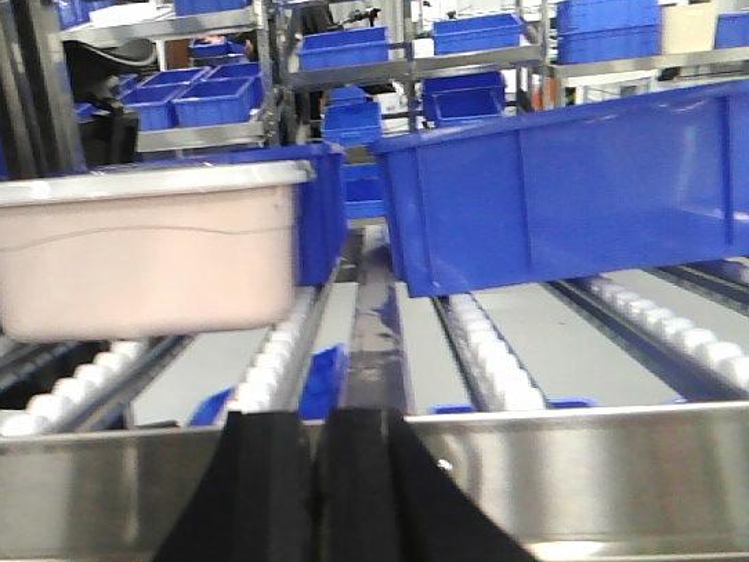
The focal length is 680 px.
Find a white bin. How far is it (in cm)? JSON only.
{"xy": [143, 245], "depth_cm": 57.7}
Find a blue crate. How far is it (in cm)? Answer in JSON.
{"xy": [570, 196], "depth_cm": 66.7}
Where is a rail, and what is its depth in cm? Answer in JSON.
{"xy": [32, 501], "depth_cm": 35.5}
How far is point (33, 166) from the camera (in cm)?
99.3
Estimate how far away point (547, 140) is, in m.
0.654
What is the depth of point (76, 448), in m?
0.346
